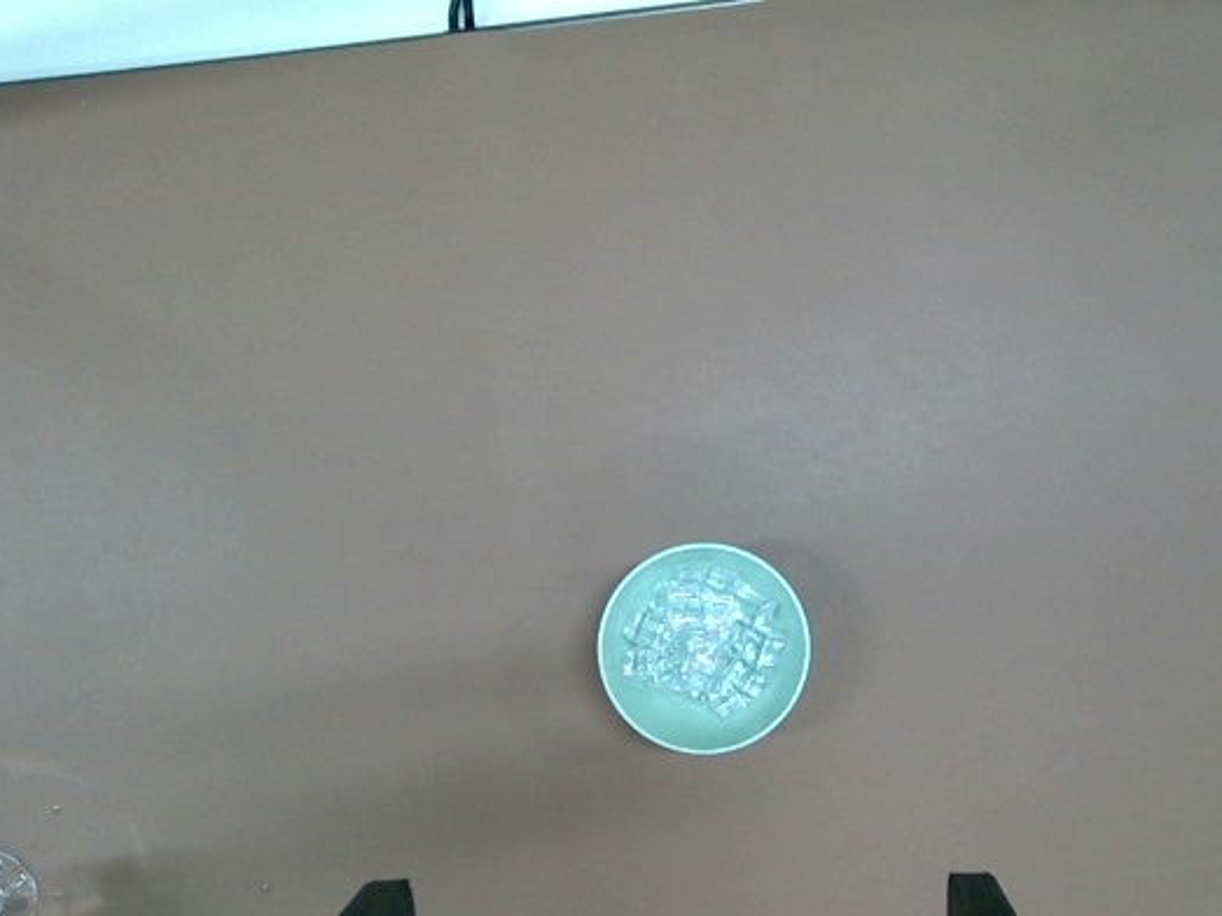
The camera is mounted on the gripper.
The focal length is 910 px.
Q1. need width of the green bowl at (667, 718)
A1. about 135 millimetres

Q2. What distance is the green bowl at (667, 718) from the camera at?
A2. about 597 millimetres

